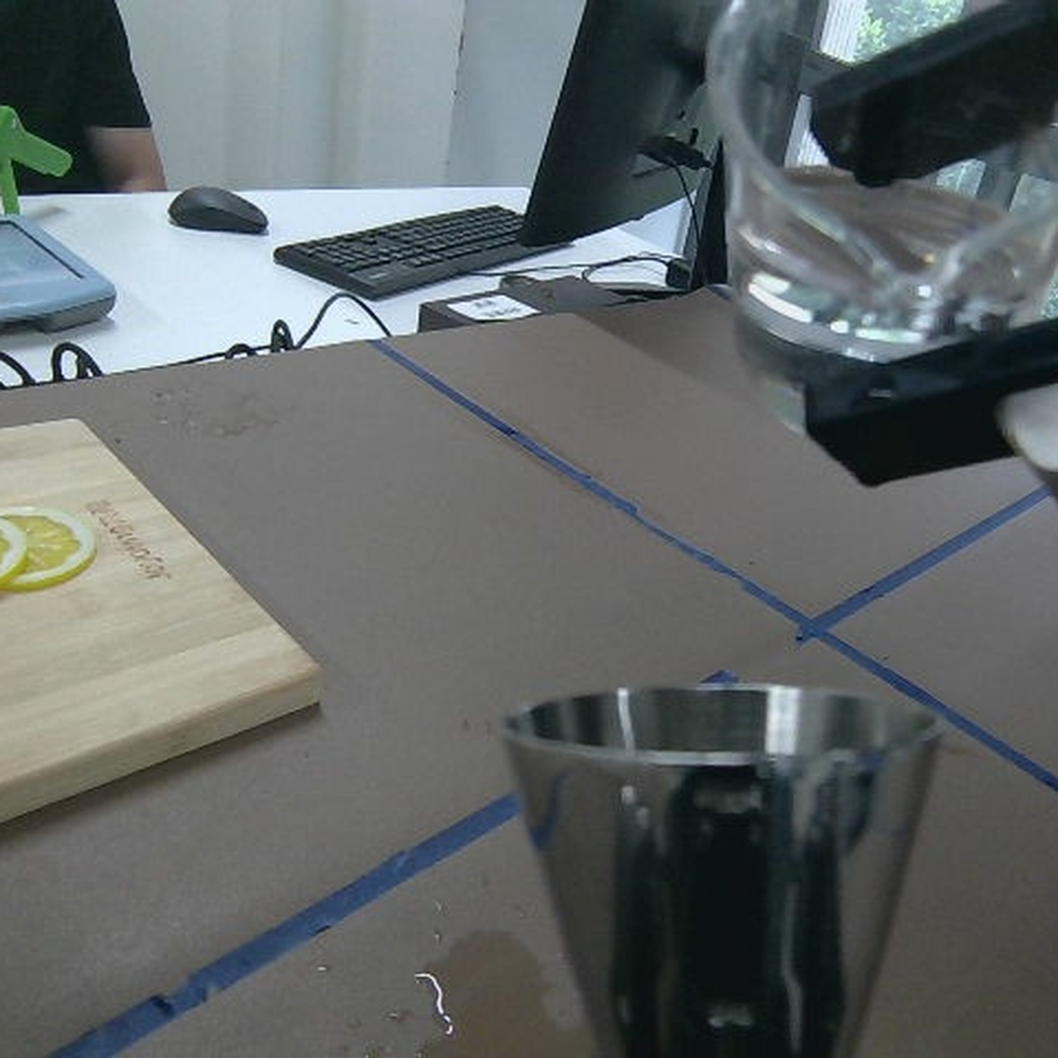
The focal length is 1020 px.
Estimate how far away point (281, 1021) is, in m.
0.30
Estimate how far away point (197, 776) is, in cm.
36.7
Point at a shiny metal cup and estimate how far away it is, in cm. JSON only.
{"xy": [721, 832], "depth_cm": 9.6}
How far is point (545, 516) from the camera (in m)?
0.58
